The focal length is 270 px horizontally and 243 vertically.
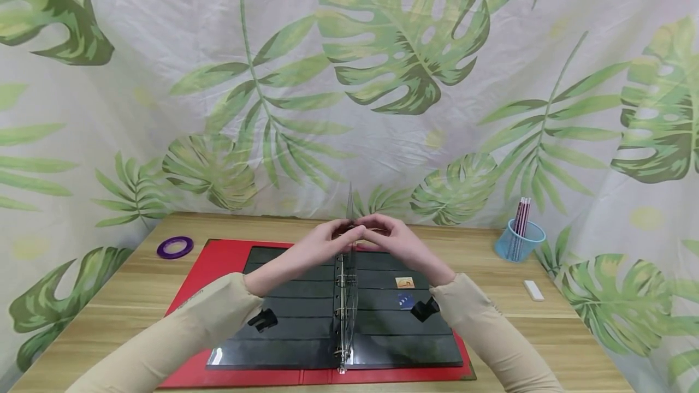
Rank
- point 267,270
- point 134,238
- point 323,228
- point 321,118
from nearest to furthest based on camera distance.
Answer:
1. point 267,270
2. point 323,228
3. point 321,118
4. point 134,238

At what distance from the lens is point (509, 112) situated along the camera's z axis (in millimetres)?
621

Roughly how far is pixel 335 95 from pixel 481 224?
594mm

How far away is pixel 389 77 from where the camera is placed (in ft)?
1.727

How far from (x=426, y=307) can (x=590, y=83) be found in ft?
1.960

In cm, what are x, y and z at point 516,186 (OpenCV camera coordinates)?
(41.5, -3.1, 71.0)

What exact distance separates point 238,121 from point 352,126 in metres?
0.235

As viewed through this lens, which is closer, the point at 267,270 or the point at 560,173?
the point at 267,270

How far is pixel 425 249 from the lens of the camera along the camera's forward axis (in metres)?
0.398

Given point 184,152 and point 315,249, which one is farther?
point 184,152

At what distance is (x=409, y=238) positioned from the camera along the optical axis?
412mm

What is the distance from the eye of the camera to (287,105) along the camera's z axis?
541 millimetres

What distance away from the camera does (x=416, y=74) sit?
20.37 inches

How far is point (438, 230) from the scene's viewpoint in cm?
83.6

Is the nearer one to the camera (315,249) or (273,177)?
(315,249)

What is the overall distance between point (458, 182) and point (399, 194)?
16.0cm

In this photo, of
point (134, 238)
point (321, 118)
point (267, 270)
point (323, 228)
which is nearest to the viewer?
point (267, 270)

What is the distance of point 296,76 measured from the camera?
51.1 cm

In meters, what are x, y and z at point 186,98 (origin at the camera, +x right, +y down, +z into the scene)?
(-0.317, -0.198, 0.477)

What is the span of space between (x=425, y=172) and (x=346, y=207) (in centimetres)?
23.6

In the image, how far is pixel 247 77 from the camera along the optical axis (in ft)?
1.656

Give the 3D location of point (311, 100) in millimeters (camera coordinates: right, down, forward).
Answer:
(-104, -221, 546)

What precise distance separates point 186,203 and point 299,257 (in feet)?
1.782
